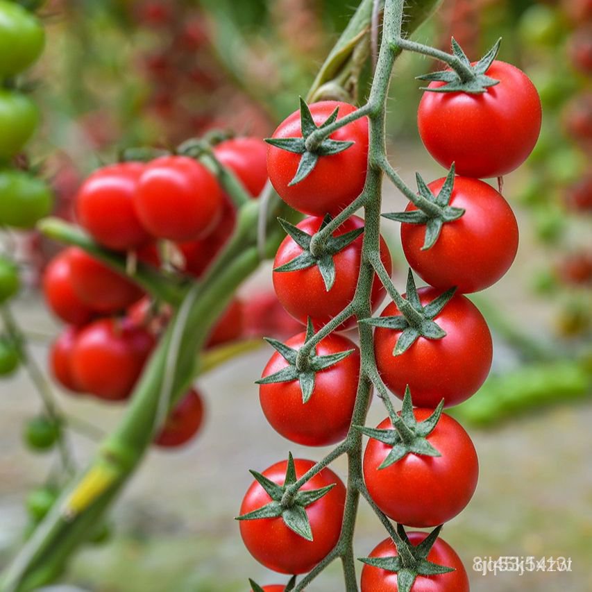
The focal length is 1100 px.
### What's the camera's distance to the point at (522, 96)? No need to be exact. Tell me briefly.
Looks like 274 mm.

### Camera-wise, the point at (123, 341) or the red tomato at (482, 124), which is closer? Tell me briefly.
Closer: the red tomato at (482, 124)

### Please report how much more distance separates the camera from the unripe green tomato at (41, 433) than from the green calyx at (289, 506). No need to be exact. Answer in a sentence.
That's about 254 mm.

